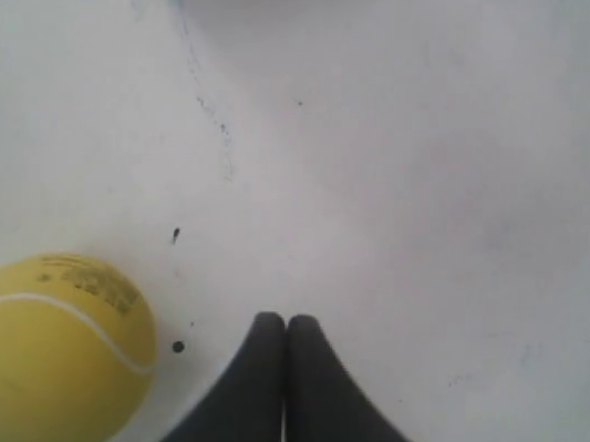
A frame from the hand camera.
Operator: How far would the fingers have to move in a straight line to touch the yellow tennis ball near x=48, y=350? Report lengths in millimetres. Just the number.
Robot: 59
